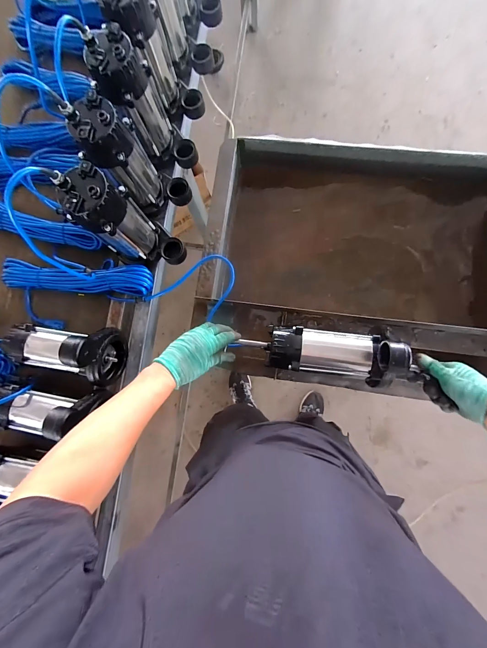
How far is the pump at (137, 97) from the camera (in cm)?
56.9
